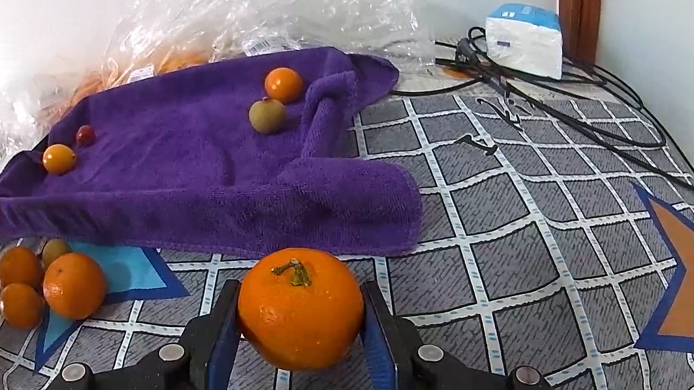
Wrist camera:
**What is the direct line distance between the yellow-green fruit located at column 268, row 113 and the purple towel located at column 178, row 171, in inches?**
3.1 inches

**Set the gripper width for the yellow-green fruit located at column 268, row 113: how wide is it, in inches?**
1.1 inches

